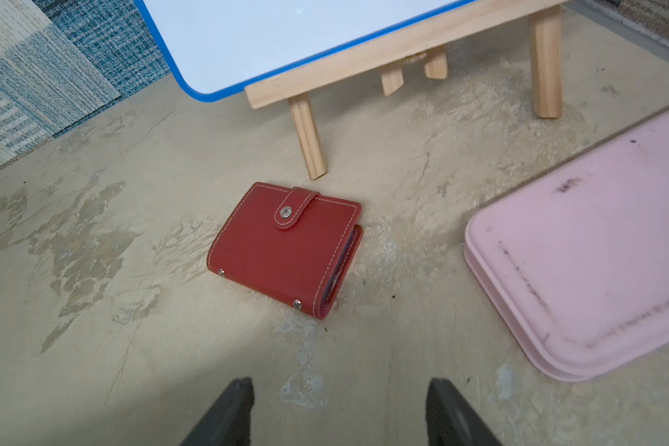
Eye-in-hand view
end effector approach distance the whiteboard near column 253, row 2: 178 mm
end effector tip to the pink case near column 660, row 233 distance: 169 mm
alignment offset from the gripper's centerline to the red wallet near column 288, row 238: left by 39 mm, down by 32 mm
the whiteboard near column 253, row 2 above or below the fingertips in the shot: above
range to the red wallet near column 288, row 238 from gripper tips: 151 mm
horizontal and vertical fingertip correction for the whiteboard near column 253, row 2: left by 57 mm, up by 109 mm
